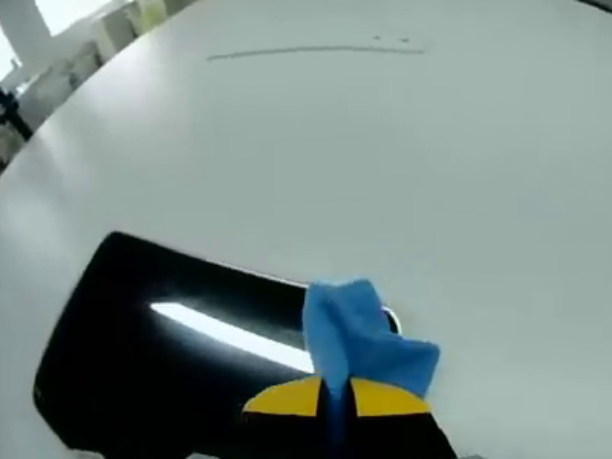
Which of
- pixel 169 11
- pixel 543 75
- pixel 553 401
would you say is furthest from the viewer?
pixel 169 11

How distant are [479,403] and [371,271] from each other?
91 mm

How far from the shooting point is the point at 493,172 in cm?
19.3

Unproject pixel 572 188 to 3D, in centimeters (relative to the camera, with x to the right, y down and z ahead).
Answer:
(18.9, -3.0, 17.0)

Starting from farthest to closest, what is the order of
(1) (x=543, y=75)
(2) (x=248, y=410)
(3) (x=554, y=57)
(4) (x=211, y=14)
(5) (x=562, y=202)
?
(4) (x=211, y=14) > (3) (x=554, y=57) > (1) (x=543, y=75) > (5) (x=562, y=202) > (2) (x=248, y=410)

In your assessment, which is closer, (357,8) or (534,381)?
(534,381)

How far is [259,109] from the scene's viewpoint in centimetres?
28.9

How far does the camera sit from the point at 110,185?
27.8 centimetres

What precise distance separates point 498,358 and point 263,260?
0.141m

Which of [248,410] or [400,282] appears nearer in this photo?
[248,410]

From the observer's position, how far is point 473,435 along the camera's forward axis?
0.364ft

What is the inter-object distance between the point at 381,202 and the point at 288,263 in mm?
69

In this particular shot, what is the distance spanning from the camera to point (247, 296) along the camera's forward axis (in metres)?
0.172

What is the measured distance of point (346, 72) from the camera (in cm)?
30.0

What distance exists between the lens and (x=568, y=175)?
0.177m

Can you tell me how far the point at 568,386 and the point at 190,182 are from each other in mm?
289

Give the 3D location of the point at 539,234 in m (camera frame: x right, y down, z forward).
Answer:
(0.141, 0.003, 0.159)

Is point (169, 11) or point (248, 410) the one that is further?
point (169, 11)

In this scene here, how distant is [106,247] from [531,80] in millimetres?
428

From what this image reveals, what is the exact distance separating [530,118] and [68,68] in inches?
208.00

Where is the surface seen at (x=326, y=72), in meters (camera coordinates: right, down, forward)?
(0.020, -0.164, 0.308)

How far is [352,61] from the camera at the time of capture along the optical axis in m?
0.314

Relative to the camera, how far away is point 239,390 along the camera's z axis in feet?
0.466
